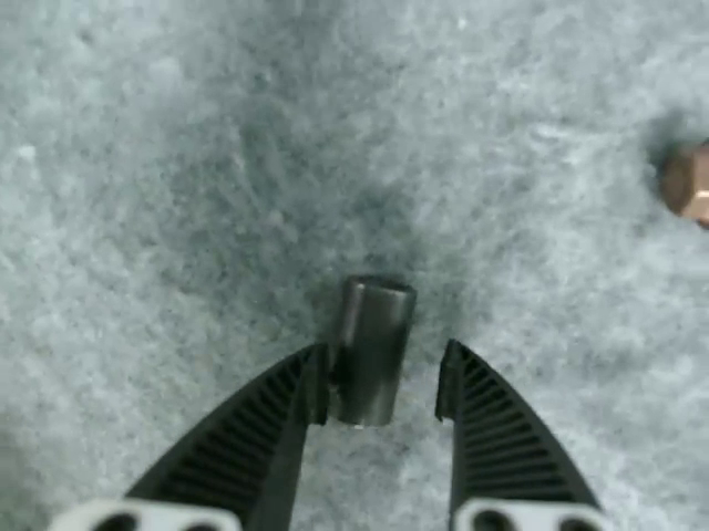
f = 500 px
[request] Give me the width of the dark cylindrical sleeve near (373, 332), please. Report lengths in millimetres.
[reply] 17
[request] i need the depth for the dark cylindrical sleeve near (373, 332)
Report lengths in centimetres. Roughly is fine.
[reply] 12
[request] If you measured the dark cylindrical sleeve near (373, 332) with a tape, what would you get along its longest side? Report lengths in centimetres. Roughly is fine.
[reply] 4
